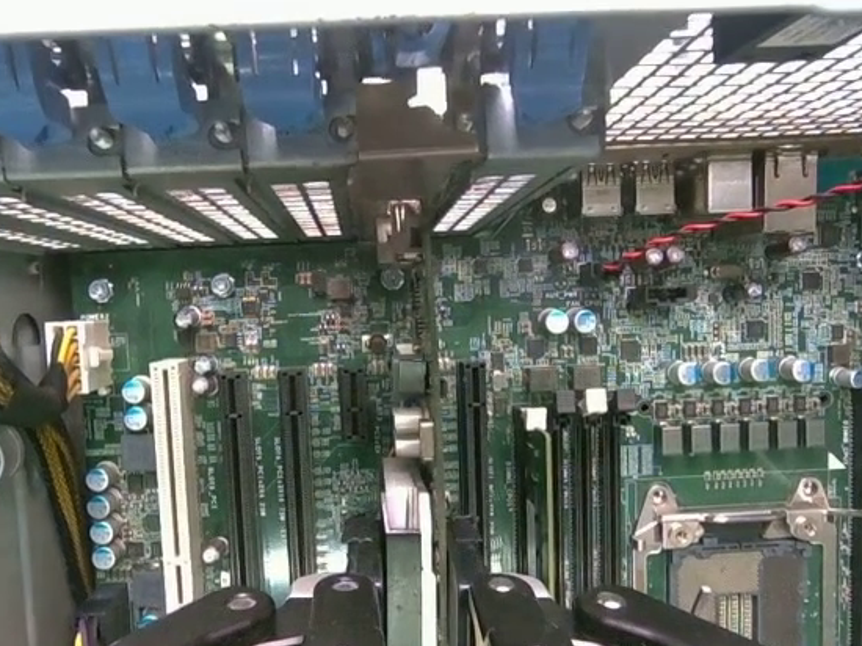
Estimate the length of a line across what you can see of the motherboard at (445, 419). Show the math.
True size ≈ 27.5 cm
Endpoints: (84, 406), (853, 434)
Apparent size = √((853 − 84)² + (434 − 406)²) = 770 px
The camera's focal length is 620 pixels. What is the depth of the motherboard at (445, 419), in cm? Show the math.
Distance = focal length × true size / apparent size = 620 × 27.5 / 770 = 22.1 cm
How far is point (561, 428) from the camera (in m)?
0.21
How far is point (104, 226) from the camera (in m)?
0.16
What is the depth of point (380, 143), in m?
0.11
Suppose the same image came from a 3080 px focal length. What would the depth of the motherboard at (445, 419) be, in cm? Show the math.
Distance = focal length × true size / apparent size = 3080 × 27.5 / 770 = 110.0 cm
